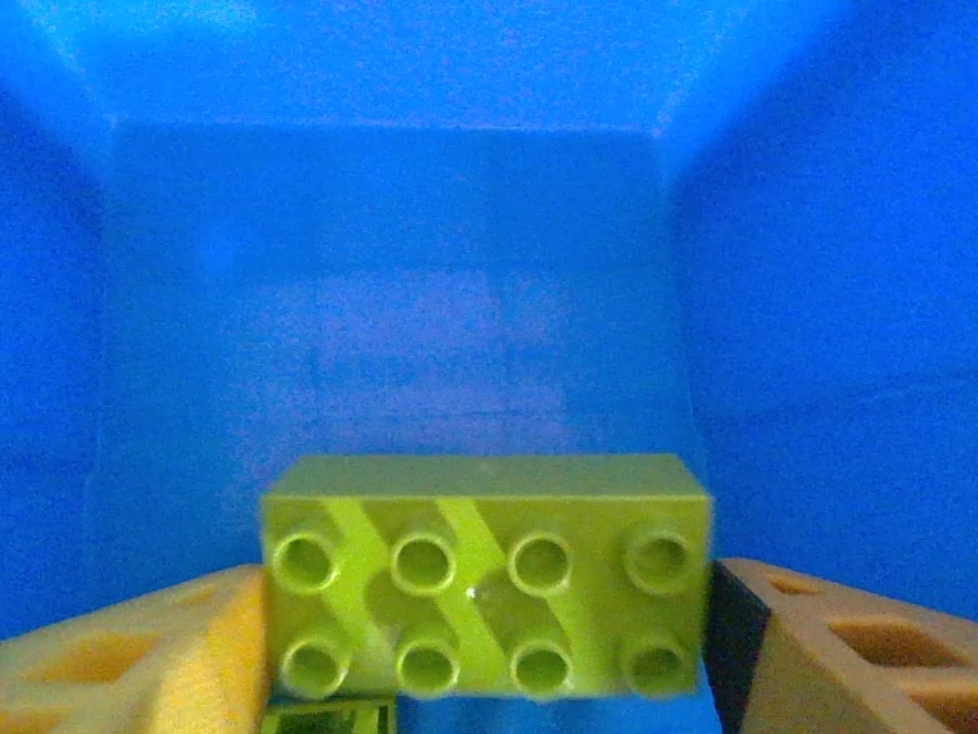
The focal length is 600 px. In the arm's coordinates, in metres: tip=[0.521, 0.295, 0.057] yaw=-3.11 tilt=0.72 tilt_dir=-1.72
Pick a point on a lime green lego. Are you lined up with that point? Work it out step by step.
Lime green lego: pixel (486, 574)
Where the gripper would land if it went straight down: (491, 595)
Offset right in the image ≈ -0.002 m
Offset up in the image ≈ 0.004 m
Image right, in the arm's axes = (cos(yaw), sin(yaw)) = (cos(-3.11), sin(-3.11)) = (-1.000, -0.032)
Image up, in the arm's axes = (-sin(yaw), cos(yaw)) = (0.032, -1.000)
Move = offset right × image right + offset up × image up = -0.002 × (-1.000, -0.032) + 0.004 × (0.032, -1.000) = (0.002, -0.004) m
Target = tip + move = (0.521, 0.295) + (0.002, -0.004) = (0.523, 0.291) m
Length of the move = √(0.002² + (-0.004)²) = 0.004 m
Lined up (within 0.02 m)? 0.004 < 0.02, so yes
